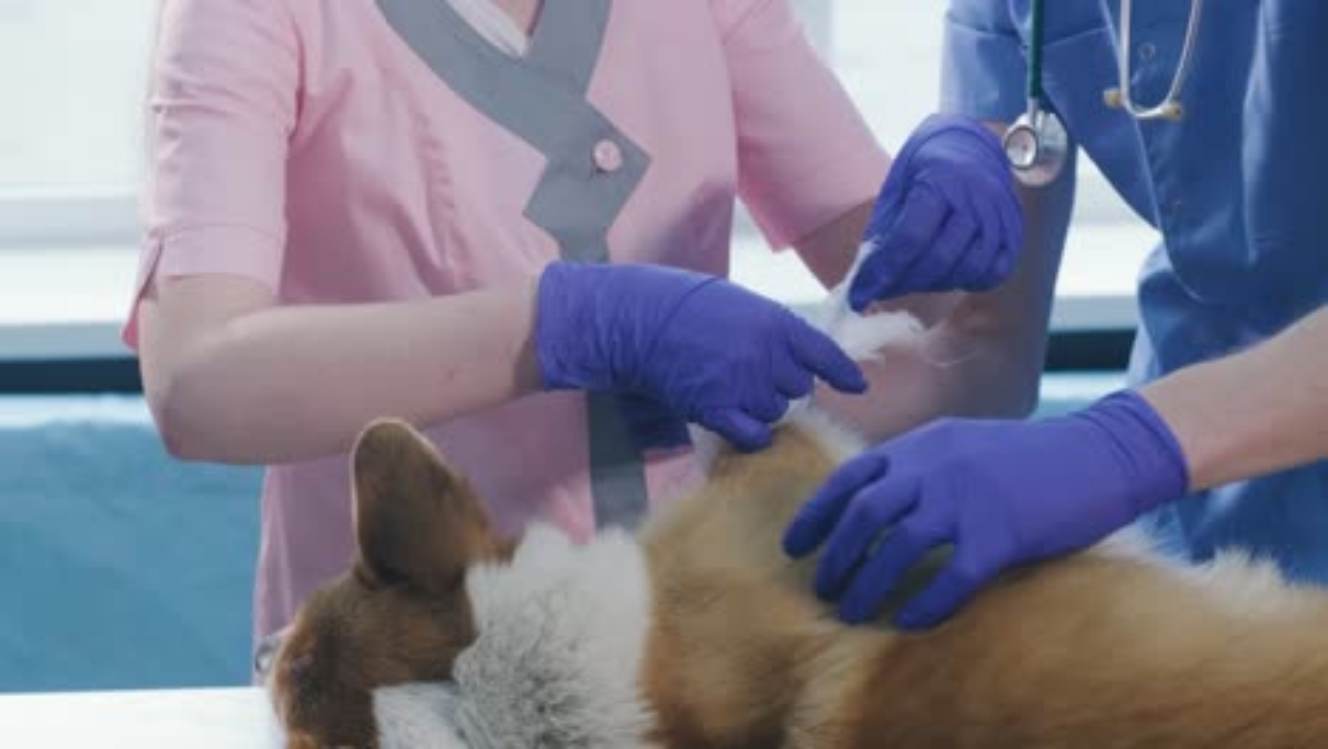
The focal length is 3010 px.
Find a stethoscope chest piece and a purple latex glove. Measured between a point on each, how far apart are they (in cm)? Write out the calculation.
Stethoscope chest piece: at (1037, 146), depth ~ 163.7 cm
Purple latex glove: at (983, 503), depth ~ 134.0 cm
Gap across the image ~ 19.2 cm
Depth gap = 163.7 - 134.0 = 29.7 cm
Distance = sqrt(gap across the image**2 + depth gap**2) = sqrt(19.2**2 + 29.7**2) = 35.4 cm
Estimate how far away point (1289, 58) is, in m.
1.575
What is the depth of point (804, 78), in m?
1.724
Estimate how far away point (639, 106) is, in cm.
165.6
